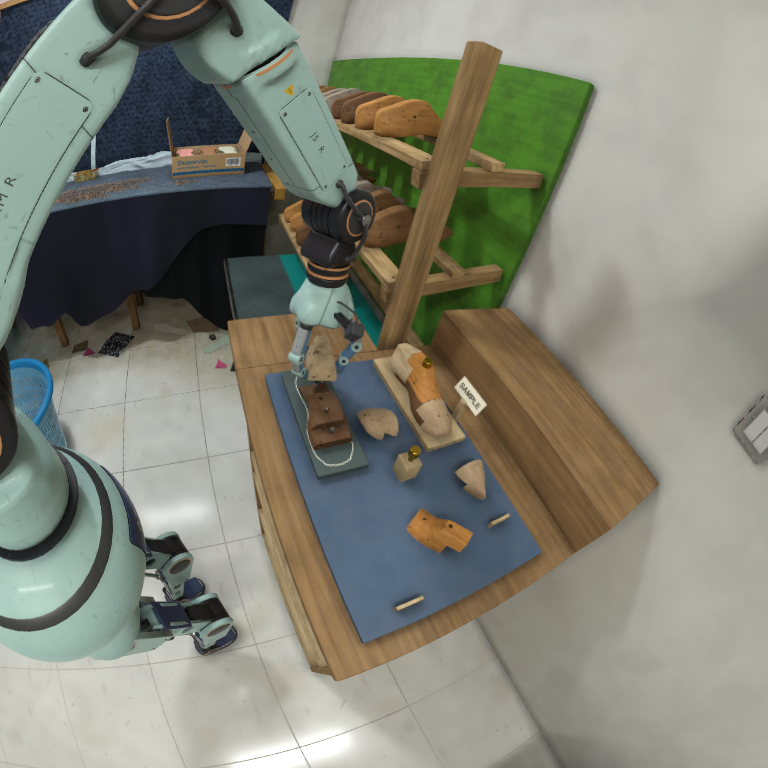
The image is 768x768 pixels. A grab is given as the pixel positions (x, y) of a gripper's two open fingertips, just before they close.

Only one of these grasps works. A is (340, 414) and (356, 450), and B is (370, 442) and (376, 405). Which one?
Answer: B

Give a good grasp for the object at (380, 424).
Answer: [[355, 431], [398, 418]]

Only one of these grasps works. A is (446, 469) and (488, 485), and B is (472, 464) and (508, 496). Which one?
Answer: A

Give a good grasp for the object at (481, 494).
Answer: [[448, 479], [487, 479]]

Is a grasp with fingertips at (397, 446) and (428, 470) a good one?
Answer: Yes

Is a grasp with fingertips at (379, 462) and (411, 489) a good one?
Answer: No

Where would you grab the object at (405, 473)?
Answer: [[392, 451], [427, 468]]

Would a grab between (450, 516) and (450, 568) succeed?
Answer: Yes

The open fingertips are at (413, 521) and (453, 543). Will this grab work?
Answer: No

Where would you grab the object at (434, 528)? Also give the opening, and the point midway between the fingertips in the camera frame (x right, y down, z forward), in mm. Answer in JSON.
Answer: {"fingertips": [[433, 509], [446, 557]], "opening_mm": 78, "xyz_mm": [81, 216, 494]}

